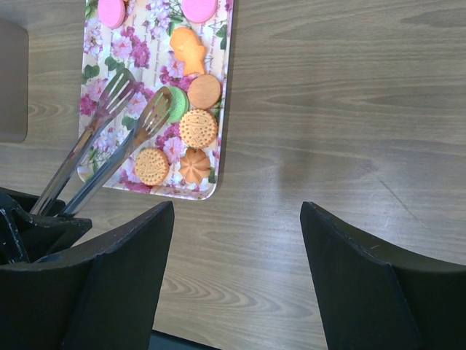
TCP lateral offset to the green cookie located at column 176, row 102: left 7 centimeters
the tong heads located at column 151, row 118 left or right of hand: left
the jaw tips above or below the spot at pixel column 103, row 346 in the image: above
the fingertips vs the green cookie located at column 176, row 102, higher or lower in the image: lower
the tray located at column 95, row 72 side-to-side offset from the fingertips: left 20 centimeters
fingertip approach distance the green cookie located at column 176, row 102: 21 centimeters
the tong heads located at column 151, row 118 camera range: 33 centimeters
